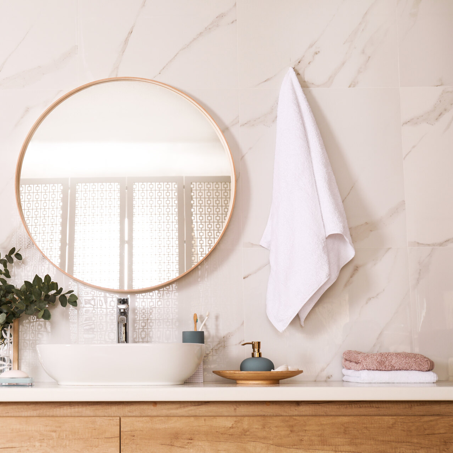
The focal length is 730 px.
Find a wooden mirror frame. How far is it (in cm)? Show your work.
Location: (133, 79)
Opposite edges: (19, 154), (235, 199)
Size in pixels = sqrt((235 - 19)^2 + (199 - 154)^2) = 221 px
Real size ≈ 66.1 cm
Depth = focal length * real size / size in pixels = 730 * 66.1 / 221 = 218.3 cm
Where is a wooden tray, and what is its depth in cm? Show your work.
Location: (256, 376)
Opposite edges: (212, 371), (302, 372)
Size in pixels = sqrt((302 - 212)^2 + (372 - 371)^2) = 90 px
Real size ≈ 23.8 cm
Depth = focal length * real size / size in pixels = 730 * 23.8 / 90 = 193.0 cm
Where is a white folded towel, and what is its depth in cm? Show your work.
Location: (303, 214)
Opposite edges: (291, 68), (303, 325)
Size in pixels = sqrt((303 - 291)^2 + (325 - 68)^2) = 257 px
Real size ≈ 73.2 cm
Depth = focal length * real size / size in pixels = 730 * 73.2 / 257 = 207.9 cm
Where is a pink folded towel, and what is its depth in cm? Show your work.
Location: (386, 361)
Opposite edges: (342, 360), (433, 362)
Size in pixels = sqrt((433 - 342)^2 + (362 - 360)^2) = 91 px
Real size ≈ 24.0 cm
Depth = focal length * real size / size in pixels = 730 * 24.0 / 91 = 192.5 cm
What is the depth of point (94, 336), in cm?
211.0
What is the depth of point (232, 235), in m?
2.15
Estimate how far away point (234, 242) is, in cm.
215.1
